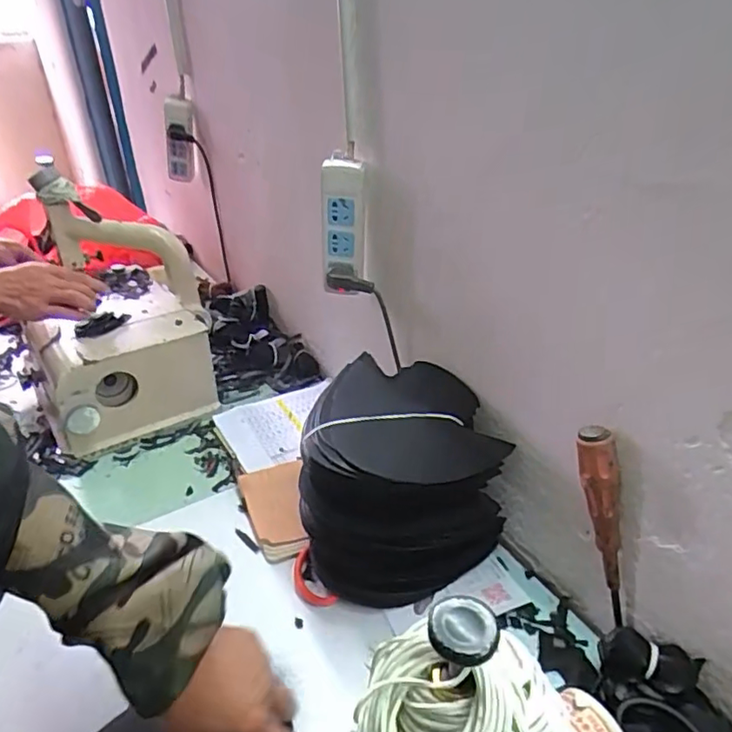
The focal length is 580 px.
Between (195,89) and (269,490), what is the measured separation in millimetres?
684

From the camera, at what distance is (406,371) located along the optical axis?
663 mm

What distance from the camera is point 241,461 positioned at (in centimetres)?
80.7

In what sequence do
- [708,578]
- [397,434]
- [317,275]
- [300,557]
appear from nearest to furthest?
[708,578] < [397,434] < [300,557] < [317,275]

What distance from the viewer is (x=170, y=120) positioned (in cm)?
108.2

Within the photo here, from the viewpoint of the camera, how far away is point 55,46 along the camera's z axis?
231.7 centimetres

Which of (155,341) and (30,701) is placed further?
(155,341)

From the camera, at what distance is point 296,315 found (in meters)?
1.31

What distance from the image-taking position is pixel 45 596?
34.9 cm

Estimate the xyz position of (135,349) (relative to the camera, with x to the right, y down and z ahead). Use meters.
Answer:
(-0.318, -0.023, 0.802)

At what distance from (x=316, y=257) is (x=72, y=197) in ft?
1.43

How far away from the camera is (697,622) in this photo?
0.49 m

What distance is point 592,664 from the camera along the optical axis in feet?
1.84

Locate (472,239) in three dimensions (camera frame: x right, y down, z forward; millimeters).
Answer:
(124, -148, 679)

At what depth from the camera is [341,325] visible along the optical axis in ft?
4.26

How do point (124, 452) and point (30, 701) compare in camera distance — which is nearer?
point (30, 701)

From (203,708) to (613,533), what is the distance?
1.195ft

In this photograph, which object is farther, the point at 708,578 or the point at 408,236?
the point at 408,236

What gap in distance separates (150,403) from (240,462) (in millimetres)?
190

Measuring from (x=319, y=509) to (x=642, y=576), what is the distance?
0.31 m

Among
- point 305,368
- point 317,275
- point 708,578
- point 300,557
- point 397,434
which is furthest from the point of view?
point 317,275

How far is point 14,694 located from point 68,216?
25.21 inches

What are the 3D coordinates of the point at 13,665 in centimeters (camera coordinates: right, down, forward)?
(-35.6, 30.2, 58.7)
